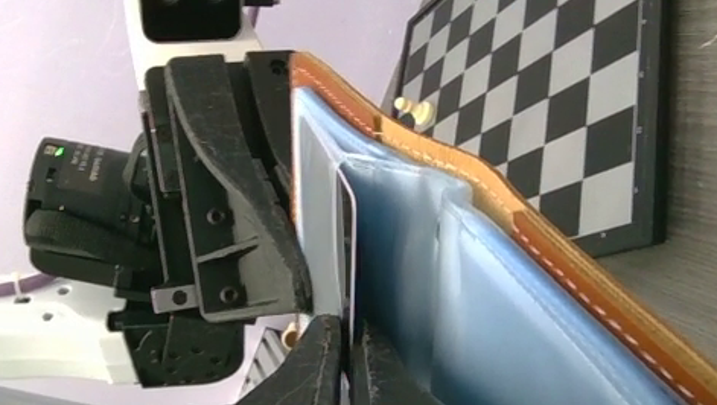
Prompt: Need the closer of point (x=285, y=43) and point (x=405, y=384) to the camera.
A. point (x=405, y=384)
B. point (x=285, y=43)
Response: A.

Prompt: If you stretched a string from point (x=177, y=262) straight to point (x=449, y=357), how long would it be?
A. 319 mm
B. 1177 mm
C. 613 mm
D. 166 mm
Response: D.

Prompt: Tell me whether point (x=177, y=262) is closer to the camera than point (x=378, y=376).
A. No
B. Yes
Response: A.

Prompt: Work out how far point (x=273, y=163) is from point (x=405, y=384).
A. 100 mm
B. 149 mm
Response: B.

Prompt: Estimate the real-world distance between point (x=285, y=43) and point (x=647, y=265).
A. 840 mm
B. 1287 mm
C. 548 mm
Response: C.

